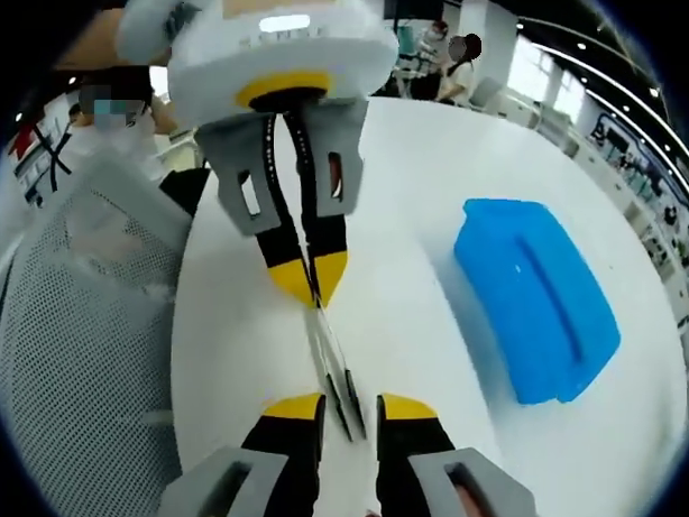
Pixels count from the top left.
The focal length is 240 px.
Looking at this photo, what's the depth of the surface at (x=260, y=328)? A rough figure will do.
~16 cm
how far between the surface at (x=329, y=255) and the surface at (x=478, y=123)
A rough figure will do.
~63 cm
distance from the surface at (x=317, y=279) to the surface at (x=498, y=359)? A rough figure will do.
~15 cm
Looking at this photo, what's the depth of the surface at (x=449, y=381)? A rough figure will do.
~13 cm
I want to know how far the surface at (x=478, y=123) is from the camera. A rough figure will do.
~49 cm
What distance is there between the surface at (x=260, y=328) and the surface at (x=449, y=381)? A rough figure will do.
~14 cm
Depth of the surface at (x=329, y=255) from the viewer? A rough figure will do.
~14 cm
